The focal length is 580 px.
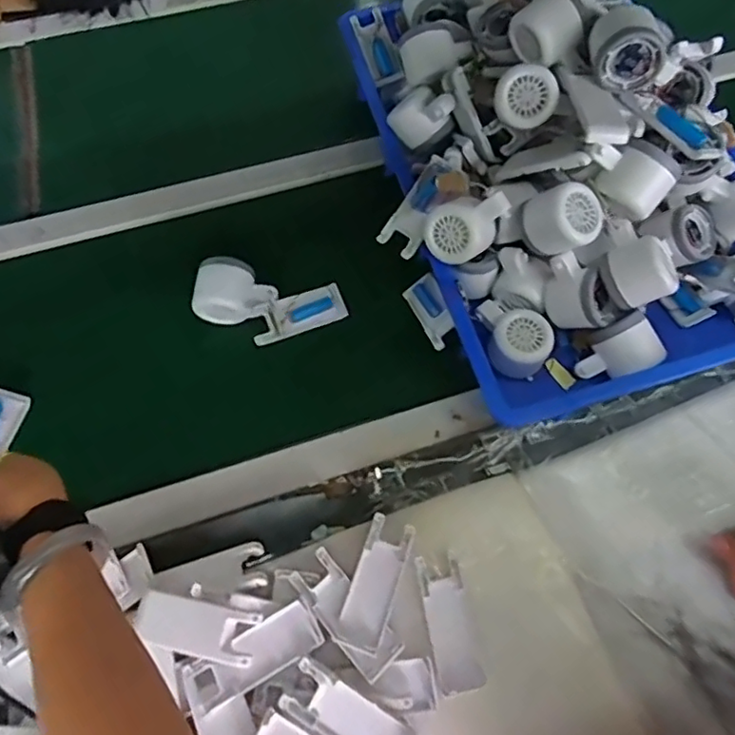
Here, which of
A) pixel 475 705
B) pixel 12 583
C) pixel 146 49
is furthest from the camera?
pixel 146 49

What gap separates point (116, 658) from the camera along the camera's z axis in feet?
1.19

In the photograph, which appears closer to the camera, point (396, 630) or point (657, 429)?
point (396, 630)

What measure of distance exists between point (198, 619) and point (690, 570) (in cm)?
42.7

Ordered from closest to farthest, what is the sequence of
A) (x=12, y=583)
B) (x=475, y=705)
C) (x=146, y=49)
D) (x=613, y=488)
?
(x=12, y=583) → (x=475, y=705) → (x=613, y=488) → (x=146, y=49)

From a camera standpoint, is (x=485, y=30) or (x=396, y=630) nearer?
(x=396, y=630)

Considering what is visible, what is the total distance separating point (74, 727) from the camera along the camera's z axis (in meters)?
0.34

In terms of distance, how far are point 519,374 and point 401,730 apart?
316 millimetres

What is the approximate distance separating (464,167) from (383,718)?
496mm

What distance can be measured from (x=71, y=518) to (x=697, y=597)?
518 mm

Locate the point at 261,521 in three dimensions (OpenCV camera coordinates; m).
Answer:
(-0.095, 0.137, 0.549)

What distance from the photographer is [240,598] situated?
507 mm

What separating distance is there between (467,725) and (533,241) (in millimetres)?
400

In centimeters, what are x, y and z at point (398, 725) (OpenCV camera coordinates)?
(2.5, 27.0, 47.6)

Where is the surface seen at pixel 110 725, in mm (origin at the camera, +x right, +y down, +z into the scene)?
(-136, 188, 337)

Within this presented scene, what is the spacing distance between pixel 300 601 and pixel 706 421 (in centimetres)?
42.9

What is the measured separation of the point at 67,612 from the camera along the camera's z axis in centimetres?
36.5

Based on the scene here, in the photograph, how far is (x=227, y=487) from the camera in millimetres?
562

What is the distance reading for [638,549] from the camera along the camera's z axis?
0.54 metres

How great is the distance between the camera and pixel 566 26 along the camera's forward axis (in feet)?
1.60

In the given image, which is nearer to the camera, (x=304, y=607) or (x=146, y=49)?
(x=304, y=607)

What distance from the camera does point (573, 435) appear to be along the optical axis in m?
0.58

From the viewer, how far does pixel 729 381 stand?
589 mm
